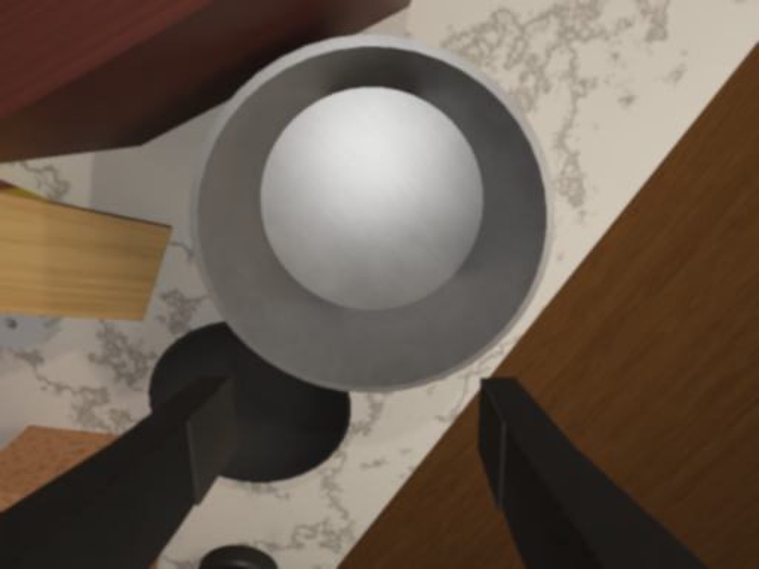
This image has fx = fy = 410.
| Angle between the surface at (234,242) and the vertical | 8° |
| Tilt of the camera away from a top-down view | 22° |
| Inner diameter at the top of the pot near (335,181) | 19.0 cm |
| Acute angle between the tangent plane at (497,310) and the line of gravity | 4° |
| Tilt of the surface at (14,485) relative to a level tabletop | 89° |
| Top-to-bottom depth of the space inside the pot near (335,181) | 8.8 cm |
